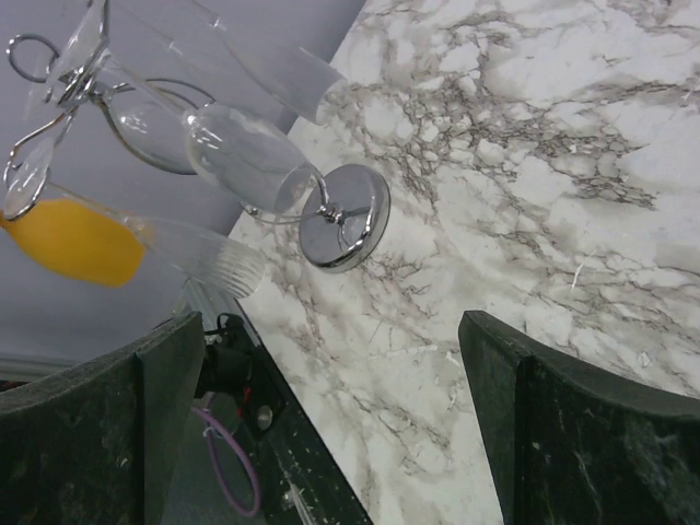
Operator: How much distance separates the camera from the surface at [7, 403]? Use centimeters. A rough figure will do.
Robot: Depth: 7 cm.
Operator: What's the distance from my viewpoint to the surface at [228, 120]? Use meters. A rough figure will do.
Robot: Depth: 0.32 m.
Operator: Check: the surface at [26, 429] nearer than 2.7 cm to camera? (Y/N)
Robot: N
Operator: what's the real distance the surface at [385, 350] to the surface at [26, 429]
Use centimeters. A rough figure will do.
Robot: Around 41 cm.
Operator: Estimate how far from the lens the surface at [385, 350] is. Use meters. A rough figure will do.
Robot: Around 0.46 m.
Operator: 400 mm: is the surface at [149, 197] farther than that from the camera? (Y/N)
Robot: Y
